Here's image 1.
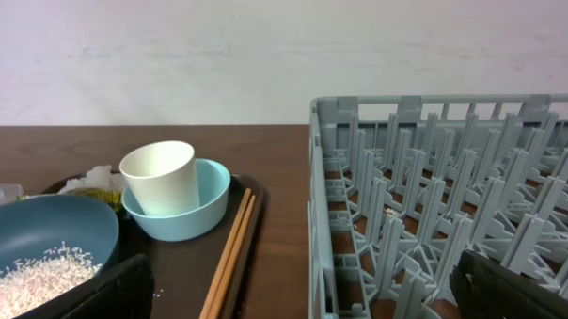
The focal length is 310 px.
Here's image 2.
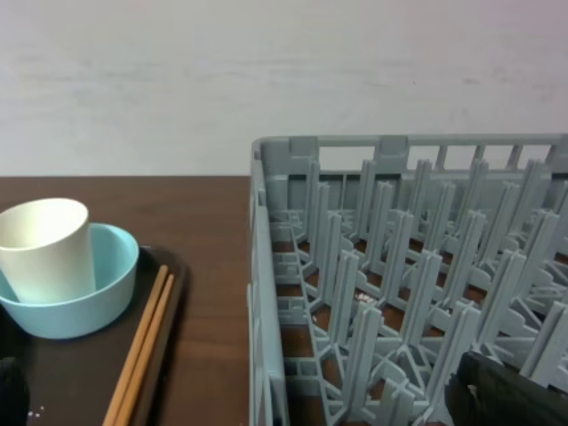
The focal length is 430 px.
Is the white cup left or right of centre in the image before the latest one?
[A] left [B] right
[A]
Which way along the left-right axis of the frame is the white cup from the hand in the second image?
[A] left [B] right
[A]
